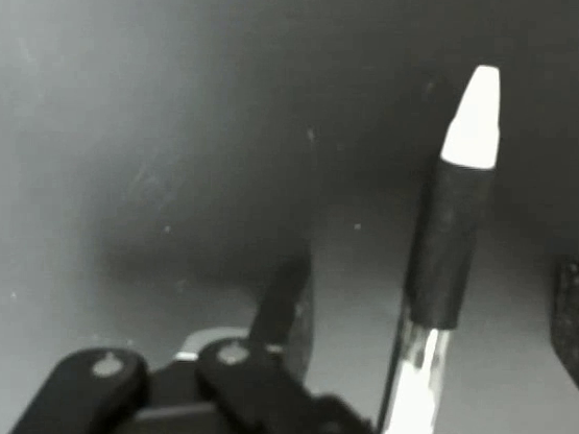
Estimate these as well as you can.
Query: What distance is the pen at pixel (449, 248) from the camera at (centimeters)? Tell me briefly.
Result: In camera coordinates, the pen at pixel (449, 248) has a depth of 15.8 centimeters.
Query: 8 centimeters — is the point at (13, 122) closer than that to the camera? Reply YES or NO.
Result: NO
